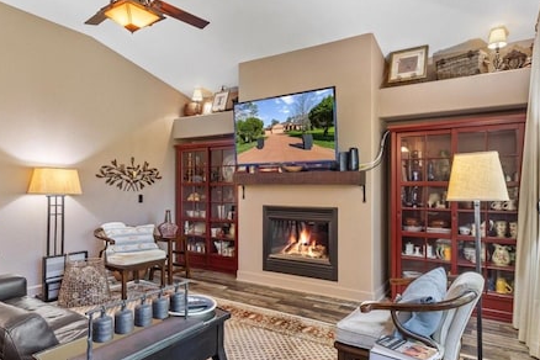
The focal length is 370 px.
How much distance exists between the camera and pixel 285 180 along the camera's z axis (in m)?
4.54

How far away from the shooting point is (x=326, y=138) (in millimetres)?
4228

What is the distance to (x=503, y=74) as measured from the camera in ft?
12.5

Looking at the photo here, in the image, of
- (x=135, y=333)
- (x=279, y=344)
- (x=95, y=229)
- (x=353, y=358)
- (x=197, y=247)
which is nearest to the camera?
(x=135, y=333)

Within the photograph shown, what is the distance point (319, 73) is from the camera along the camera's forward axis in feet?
14.6

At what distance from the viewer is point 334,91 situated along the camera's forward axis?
4.12 meters

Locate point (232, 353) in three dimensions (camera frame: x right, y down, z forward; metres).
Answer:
(-0.30, 1.37, 2.82)

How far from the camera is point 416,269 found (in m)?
4.36

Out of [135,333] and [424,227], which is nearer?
[135,333]

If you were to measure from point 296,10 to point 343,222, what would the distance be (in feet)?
7.70

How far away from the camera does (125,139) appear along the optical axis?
5.23m

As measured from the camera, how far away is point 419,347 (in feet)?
5.86

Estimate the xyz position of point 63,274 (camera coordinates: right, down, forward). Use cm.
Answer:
(-247, 113, 416)

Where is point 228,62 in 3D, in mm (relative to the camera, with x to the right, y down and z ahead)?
(-577, -1594, 5057)

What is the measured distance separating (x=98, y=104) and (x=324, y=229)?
11.3 ft

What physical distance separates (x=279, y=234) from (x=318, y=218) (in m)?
0.67

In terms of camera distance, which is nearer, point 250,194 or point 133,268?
point 133,268

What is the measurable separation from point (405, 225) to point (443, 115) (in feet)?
4.24

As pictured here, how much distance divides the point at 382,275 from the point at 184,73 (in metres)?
3.95

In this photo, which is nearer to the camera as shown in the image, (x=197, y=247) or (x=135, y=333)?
(x=135, y=333)

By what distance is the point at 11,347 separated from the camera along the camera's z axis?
46.5 inches

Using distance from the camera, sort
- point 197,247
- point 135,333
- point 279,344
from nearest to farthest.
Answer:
point 135,333 < point 279,344 < point 197,247

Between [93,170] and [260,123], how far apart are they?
2.35 meters
